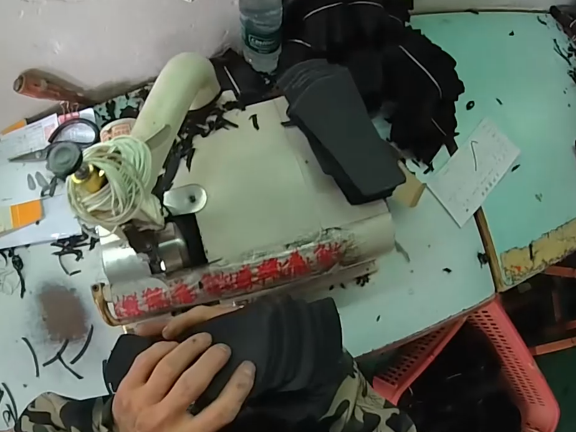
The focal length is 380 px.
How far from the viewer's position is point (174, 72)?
33.9cm

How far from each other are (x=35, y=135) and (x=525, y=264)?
36.29 inches

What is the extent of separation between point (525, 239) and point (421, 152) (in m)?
0.259

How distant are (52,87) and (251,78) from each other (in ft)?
1.072

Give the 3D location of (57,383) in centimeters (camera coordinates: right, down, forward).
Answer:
(-35.6, 27.2, 48.7)

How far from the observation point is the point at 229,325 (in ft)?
0.966

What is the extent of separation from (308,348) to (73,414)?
0.209 metres

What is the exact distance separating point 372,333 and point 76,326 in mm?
463

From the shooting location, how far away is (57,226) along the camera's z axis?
0.543 m

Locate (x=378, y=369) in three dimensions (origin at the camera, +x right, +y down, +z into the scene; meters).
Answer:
(0.353, 0.533, 1.285)

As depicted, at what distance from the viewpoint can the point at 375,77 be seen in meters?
0.556

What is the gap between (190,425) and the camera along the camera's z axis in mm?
236

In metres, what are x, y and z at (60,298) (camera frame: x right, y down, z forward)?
(-0.359, 0.131, 0.522)

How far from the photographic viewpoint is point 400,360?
1191 millimetres

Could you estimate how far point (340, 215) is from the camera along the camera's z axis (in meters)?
0.445

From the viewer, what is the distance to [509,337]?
106.7 cm

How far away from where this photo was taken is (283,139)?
0.461m

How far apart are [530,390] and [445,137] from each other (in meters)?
1.081
